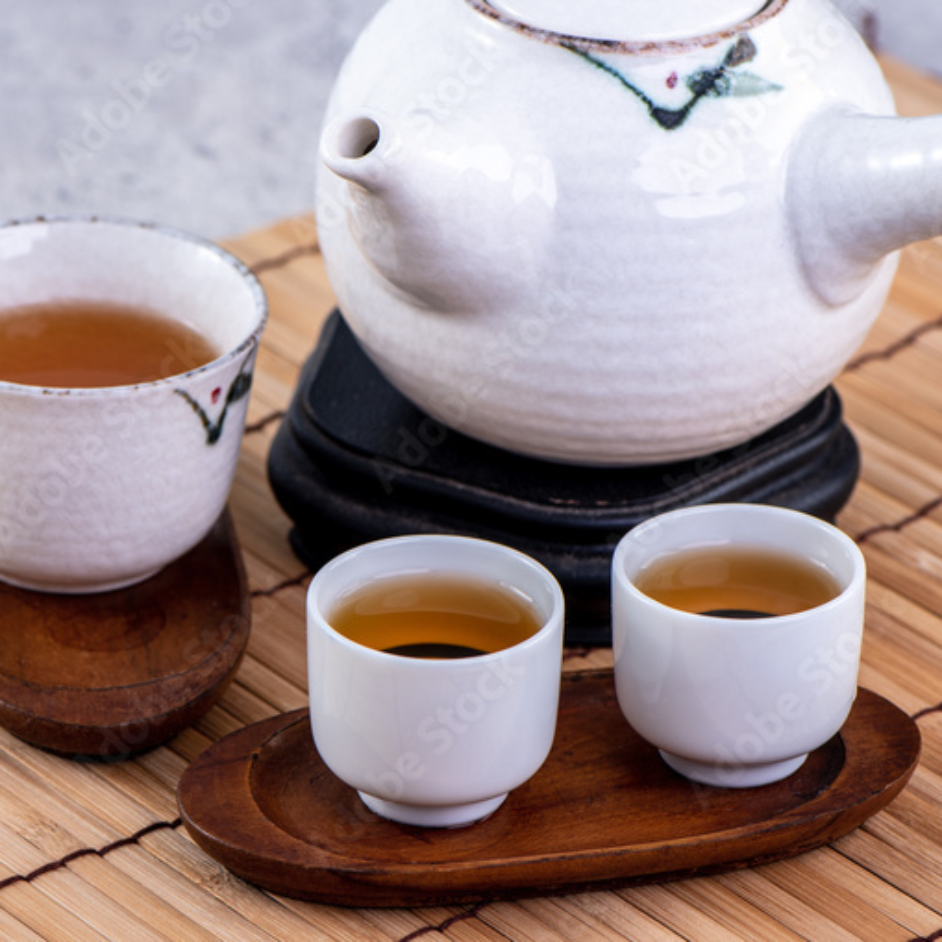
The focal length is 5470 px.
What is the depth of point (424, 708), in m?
1.095
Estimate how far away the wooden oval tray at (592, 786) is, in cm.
111.4
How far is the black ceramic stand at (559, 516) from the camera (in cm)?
118.7
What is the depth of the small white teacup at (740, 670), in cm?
110.6
